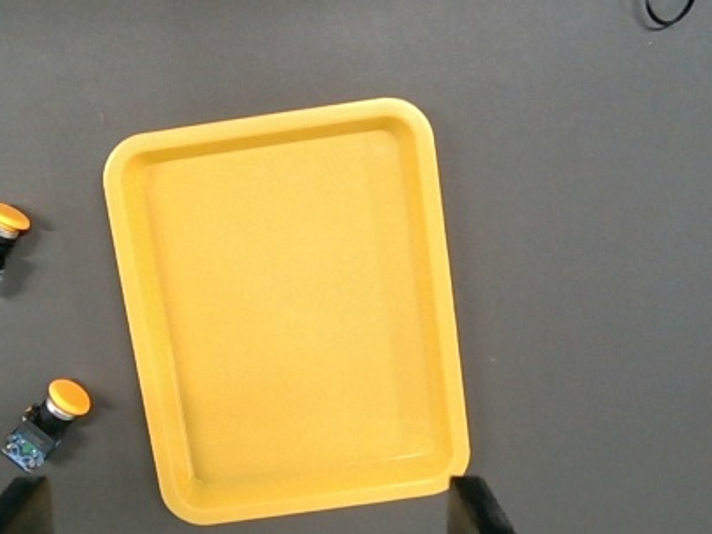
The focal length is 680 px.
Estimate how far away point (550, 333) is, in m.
0.580
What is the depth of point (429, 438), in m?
0.593
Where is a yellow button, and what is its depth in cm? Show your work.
Position in the image: (69, 394)
Opposite edges: (51, 382), (86, 411)
Span in the image = sqrt((86 - 51)**2 + (411 - 382)**2) = 45 px
Physical span ~ 3.8 cm
Depth = focal length * physical span / span in the image = 680 * 3.8 / 45 = 57.4 cm
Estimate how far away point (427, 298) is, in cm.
56.9
